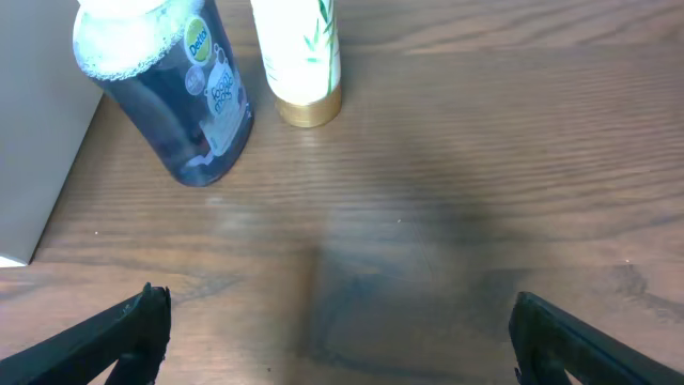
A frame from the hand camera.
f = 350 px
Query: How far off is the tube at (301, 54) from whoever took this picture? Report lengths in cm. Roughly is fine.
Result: 19 centimetres, roughly.
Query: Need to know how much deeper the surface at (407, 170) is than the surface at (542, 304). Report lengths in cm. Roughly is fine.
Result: It's 14 centimetres farther away.
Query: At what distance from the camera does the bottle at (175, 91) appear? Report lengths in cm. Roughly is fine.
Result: The depth is 17 centimetres.
